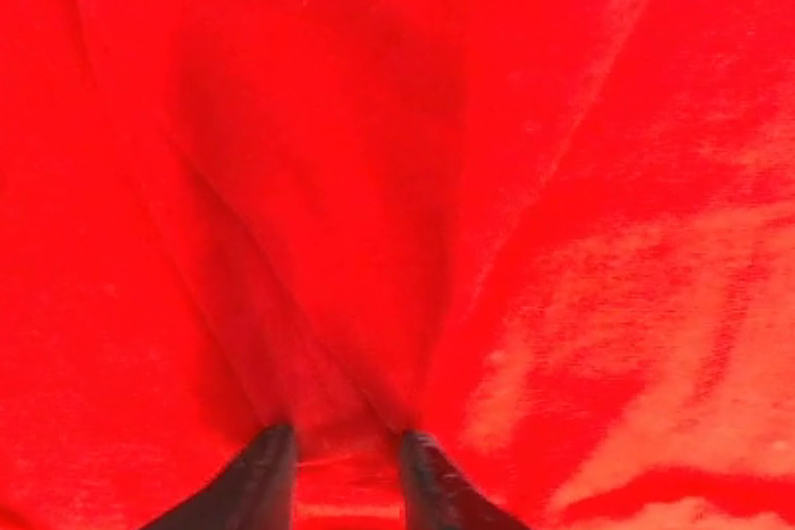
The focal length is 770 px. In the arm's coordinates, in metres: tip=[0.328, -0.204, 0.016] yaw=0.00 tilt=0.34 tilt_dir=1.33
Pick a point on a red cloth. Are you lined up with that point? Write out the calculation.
Red cloth: at (578, 176)
Where the gripper would land: (344, 447)
Gap right in the picture ~ 0.038 m
Gap up in the picture ~ 0.054 m
Picture right, in the arm's axes = (cos(yaw), sin(yaw)) = (cos(0.00), sin(0.00)) = (1.000, 0.000)
Picture up, in the arm's axes = (-sin(yaw), cos(yaw)) = (0.000, 1.000)
Move = gap right * picture right + gap up * picture up = 0.038 * (1.000, 0.000) + 0.054 * (0.000, 1.000) = (0.038, 0.054) m
Target = tip + move = (0.328, -0.204) + (0.038, 0.054) = (0.366, -0.150) m
Distance to move = sqrt(0.038**2 + 0.054**2) = 0.066 m
Lined up (within 0.02 m)? 0.066 >= 0.02, so no
